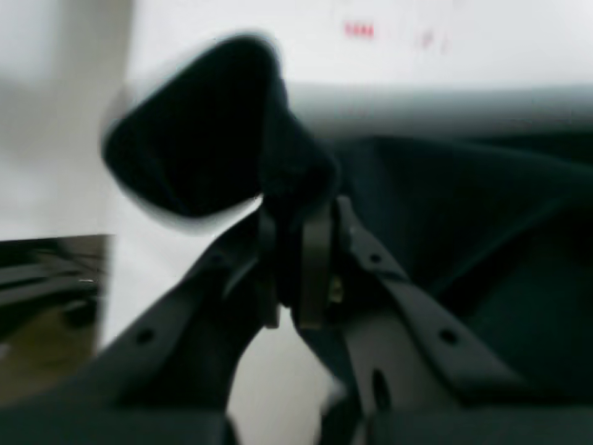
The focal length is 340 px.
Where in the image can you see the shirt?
(196, 136)

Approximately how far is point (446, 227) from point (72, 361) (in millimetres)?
1492

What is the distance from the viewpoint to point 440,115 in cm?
21.4

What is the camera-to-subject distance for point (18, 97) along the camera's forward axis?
0.33 meters

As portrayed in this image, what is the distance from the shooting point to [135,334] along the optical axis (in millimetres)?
62

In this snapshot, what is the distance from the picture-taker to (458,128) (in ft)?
0.69

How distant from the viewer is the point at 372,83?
0.739 feet

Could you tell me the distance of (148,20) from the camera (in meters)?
0.27

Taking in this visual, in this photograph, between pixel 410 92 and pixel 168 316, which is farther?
pixel 410 92

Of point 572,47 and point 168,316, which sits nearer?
point 168,316

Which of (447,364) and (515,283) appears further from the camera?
(515,283)

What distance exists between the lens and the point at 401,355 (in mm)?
66

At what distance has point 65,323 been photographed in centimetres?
124.3

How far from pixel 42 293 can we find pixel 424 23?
1.24 meters

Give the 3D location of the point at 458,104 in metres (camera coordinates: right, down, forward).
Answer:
(0.103, -0.075, 0.212)

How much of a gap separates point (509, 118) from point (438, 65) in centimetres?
5.6

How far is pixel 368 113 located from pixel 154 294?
0.689 ft

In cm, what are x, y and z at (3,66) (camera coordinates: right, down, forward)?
(-27.2, -14.5, 31.3)
